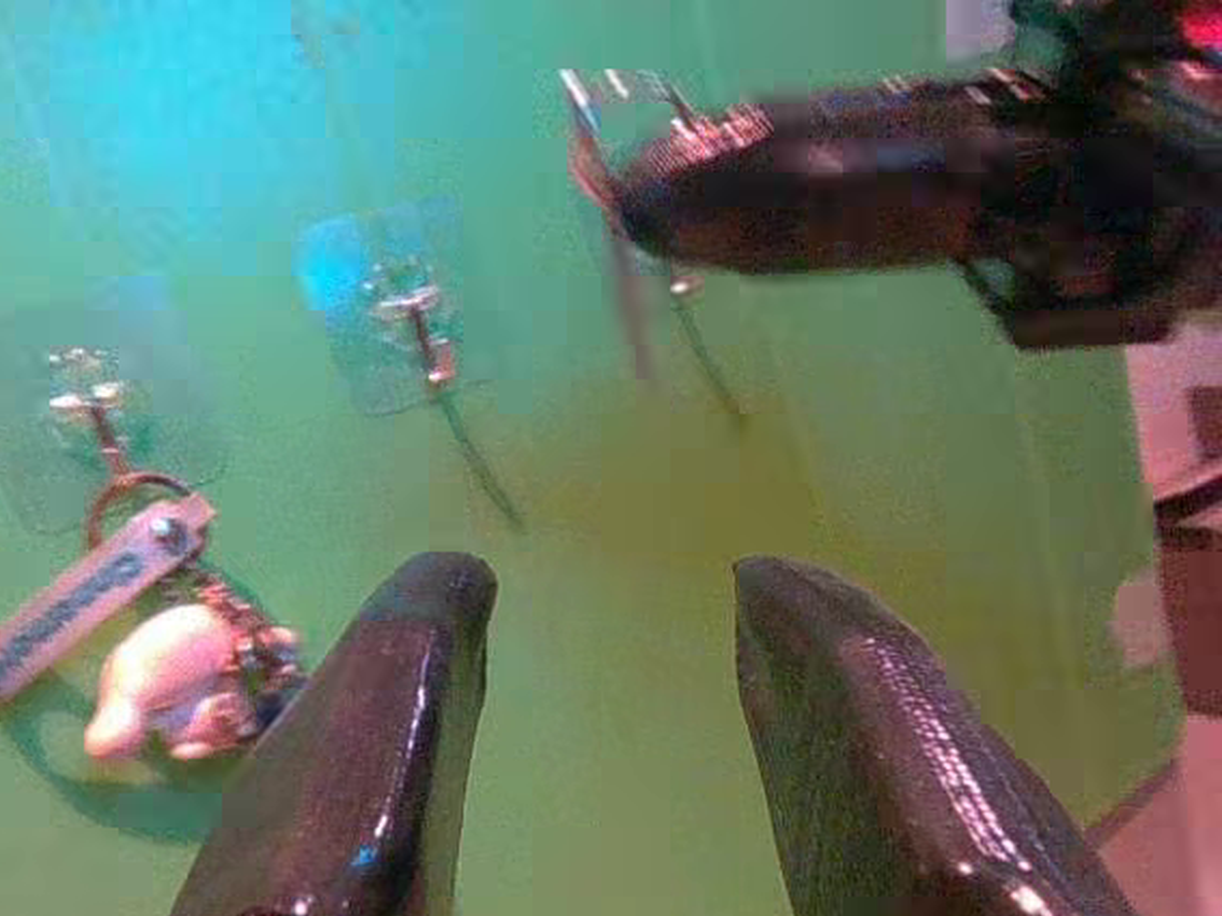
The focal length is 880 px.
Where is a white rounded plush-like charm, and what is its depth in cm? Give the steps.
Pixel: (171, 679)
Endpoints: (147, 621), (175, 756)
Size in pixels = √((175 − 147)² + (756 − 621)²) = 138 px
Real size ≈ 3.4 cm
Distance = focal length × real size ÷ size in pixels = 880 × 3.4 ÷ 138 = 21.7 cm
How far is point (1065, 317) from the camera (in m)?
0.159
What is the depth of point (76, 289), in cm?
22.2
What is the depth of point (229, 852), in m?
0.062
